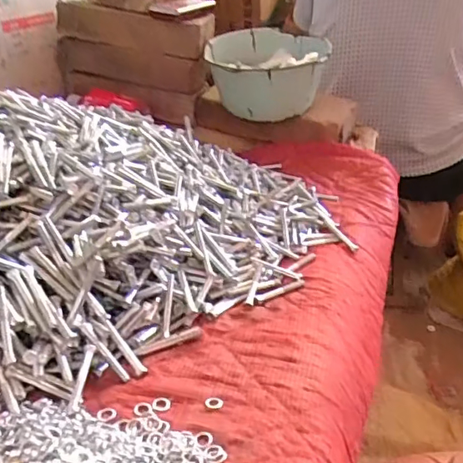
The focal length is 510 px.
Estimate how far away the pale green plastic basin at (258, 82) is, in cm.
76.4
